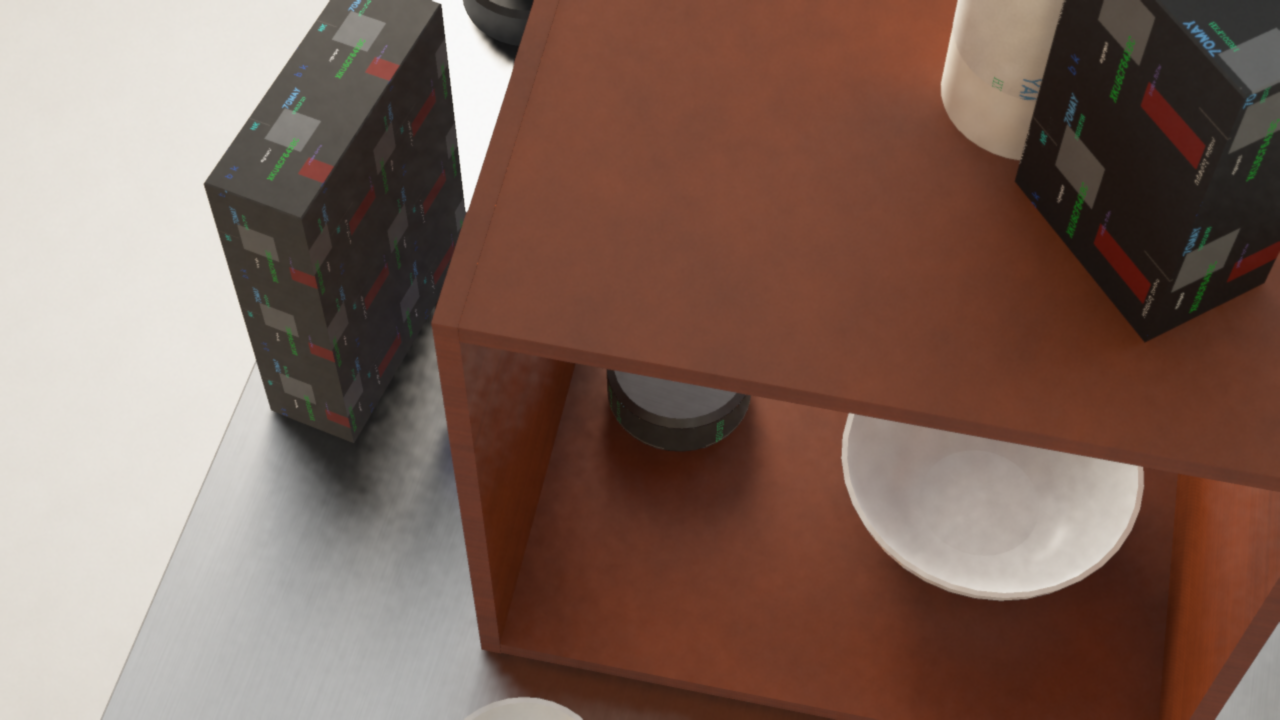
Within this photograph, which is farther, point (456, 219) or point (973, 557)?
point (456, 219)

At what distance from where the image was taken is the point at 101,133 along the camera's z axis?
205.9 cm

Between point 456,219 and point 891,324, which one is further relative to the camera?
point 456,219

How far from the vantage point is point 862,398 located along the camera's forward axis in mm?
808

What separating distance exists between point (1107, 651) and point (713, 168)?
40.1 centimetres

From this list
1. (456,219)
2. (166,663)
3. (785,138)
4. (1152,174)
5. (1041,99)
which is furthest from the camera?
(456,219)

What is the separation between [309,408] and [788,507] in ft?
0.930

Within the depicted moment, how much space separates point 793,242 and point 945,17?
0.147 meters

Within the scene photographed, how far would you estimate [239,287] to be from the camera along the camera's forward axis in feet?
3.522

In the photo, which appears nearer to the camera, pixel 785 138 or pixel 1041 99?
pixel 1041 99

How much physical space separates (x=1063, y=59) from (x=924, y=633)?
41.4cm

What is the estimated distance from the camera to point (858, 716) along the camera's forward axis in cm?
107.6

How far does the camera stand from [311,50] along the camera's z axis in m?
1.043

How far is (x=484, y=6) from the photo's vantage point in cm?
131.6

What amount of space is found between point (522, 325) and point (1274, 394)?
30.8 cm

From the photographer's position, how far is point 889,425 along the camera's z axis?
1145 millimetres

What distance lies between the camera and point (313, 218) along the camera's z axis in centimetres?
100.0

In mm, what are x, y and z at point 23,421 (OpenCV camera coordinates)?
(-579, 58, 1877)

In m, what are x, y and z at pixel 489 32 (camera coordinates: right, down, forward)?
(-0.101, -0.219, 1.334)

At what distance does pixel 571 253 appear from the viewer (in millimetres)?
845

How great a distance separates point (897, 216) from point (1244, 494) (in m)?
0.242

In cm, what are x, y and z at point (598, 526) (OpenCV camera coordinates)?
(-2.4, 9.5, 113.5)

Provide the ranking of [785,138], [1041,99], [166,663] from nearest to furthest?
1. [1041,99]
2. [785,138]
3. [166,663]
